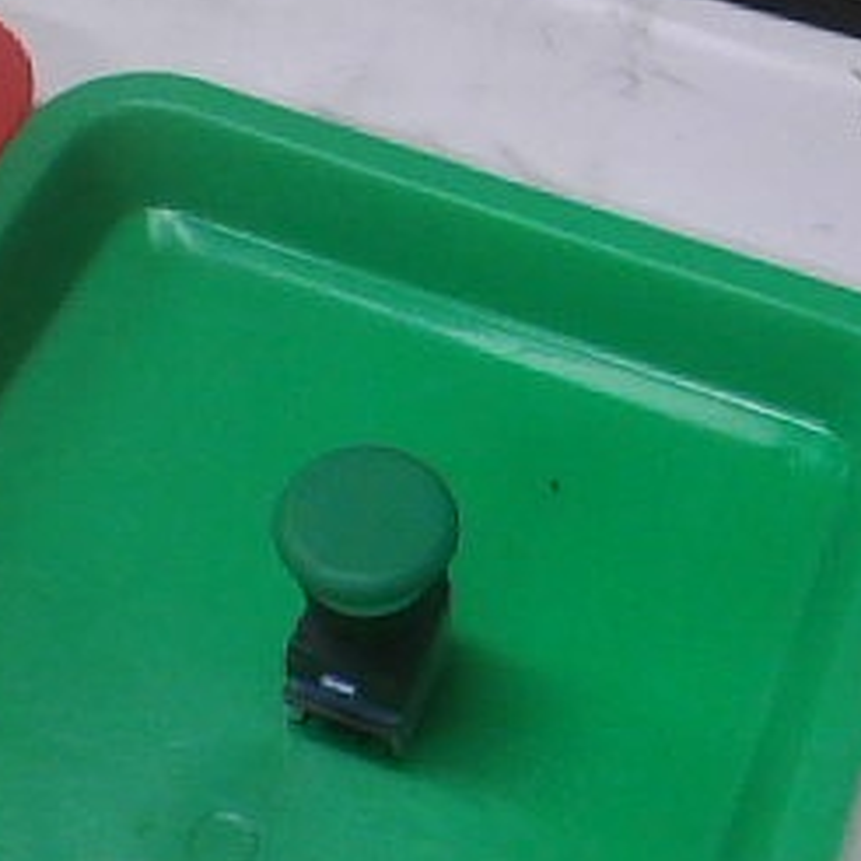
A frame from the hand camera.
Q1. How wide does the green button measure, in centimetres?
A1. 3.6 centimetres.

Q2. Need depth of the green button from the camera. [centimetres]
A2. 35.0 centimetres.

